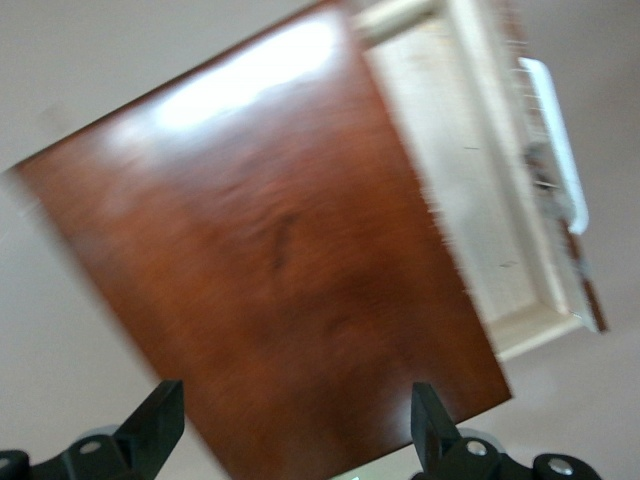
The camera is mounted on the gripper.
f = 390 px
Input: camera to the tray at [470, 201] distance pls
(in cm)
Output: 37.4
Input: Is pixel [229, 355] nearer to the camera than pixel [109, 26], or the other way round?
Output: pixel [229, 355]
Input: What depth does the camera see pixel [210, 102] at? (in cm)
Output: 25.6
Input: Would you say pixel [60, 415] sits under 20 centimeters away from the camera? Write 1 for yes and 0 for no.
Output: 0
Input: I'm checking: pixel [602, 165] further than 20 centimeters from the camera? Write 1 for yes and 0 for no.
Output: 1
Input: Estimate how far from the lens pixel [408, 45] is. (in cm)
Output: 33.2
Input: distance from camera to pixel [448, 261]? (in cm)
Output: 29.2
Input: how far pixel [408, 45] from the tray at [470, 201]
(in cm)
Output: 15.3
